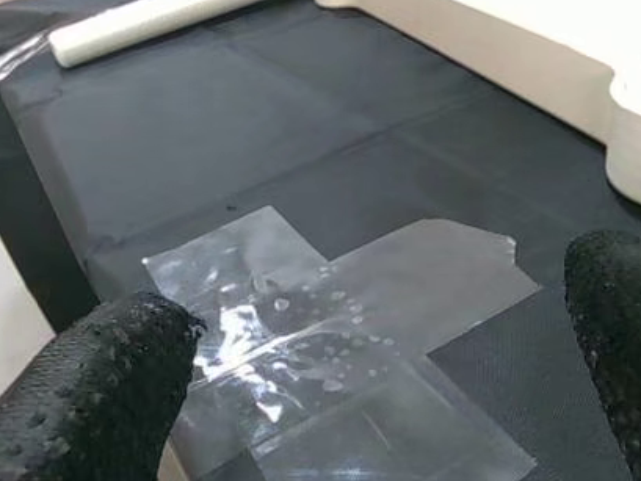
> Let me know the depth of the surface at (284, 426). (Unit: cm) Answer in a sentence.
The surface at (284, 426) sits 16.9 centimeters from the camera.
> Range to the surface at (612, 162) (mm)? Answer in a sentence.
The estimated depth of the surface at (612, 162) from the camera is 229 millimeters.
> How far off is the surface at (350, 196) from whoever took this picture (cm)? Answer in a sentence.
The estimated depth of the surface at (350, 196) from the camera is 25.7 centimeters.
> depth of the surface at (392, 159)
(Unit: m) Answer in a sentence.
From the lens, the surface at (392, 159) is about 0.276 meters away.
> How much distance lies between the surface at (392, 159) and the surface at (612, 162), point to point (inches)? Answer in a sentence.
The surface at (392, 159) and the surface at (612, 162) sit about 3.5 inches from each other.
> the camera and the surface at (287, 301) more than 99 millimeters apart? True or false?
true
